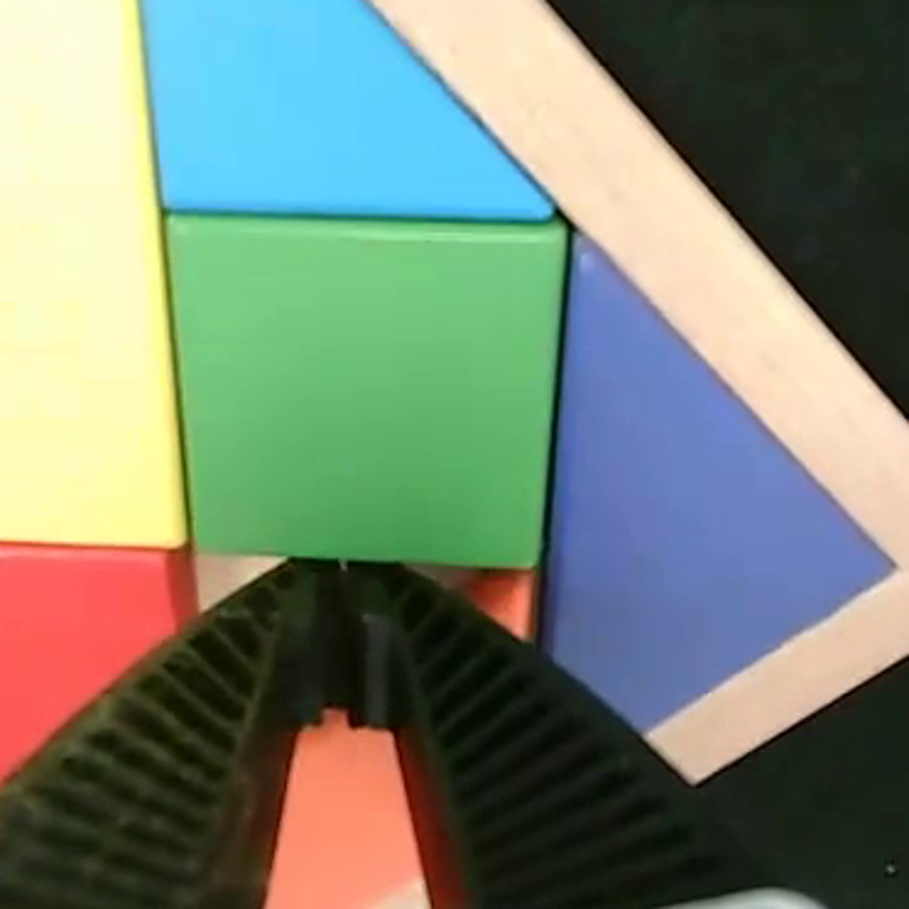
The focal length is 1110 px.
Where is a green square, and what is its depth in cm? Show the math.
Location: (366, 361)
Endpoints: (181, 387), (553, 396)
Span in pixels = √((553 − 181)² + (396 − 387)²) = 372 px
Physical span ≈ 3.9 cm
Distance from the camera = focal length × physical span ÷ span in pixels = 1110 × 3.9 ÷ 372 = 11.6 cm
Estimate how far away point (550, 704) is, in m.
0.106
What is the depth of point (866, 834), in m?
0.146
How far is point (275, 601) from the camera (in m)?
0.121
